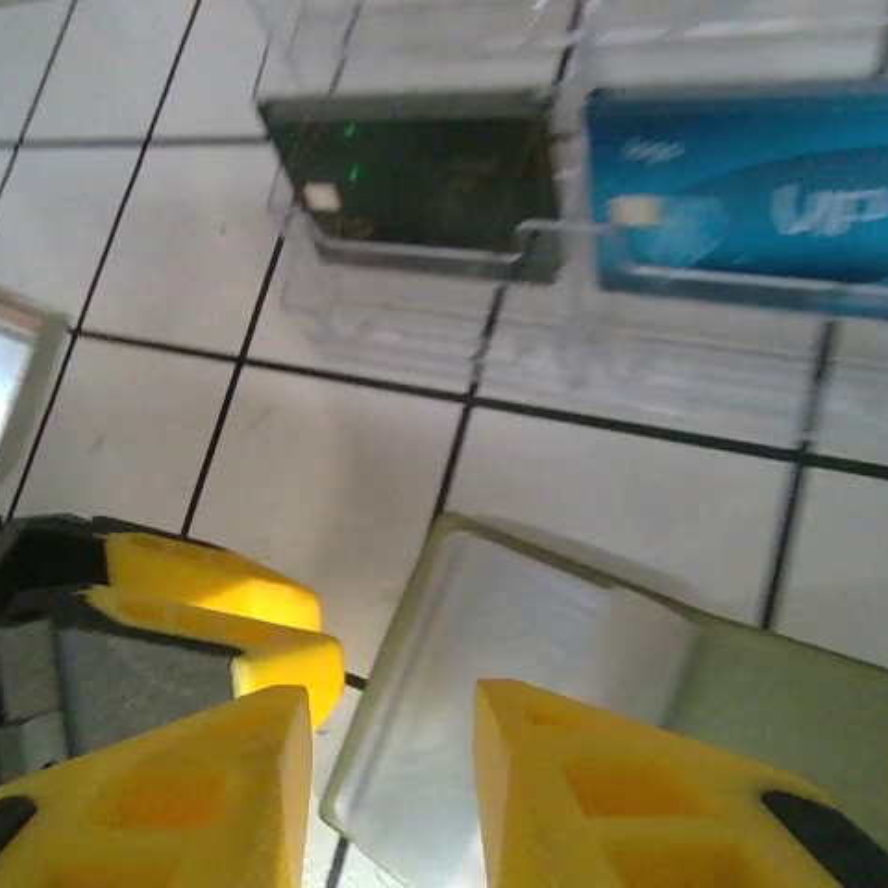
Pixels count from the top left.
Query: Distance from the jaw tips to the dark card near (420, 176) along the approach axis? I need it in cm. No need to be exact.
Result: About 15 cm.
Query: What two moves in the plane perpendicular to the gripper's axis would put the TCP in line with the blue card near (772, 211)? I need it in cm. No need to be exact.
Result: You'd move 9 cm to the right and 5 cm up.
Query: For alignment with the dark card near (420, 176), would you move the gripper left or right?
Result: Going by the photo, right.
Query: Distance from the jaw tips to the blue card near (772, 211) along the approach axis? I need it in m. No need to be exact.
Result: Roughly 0.11 m ahead of the tips.
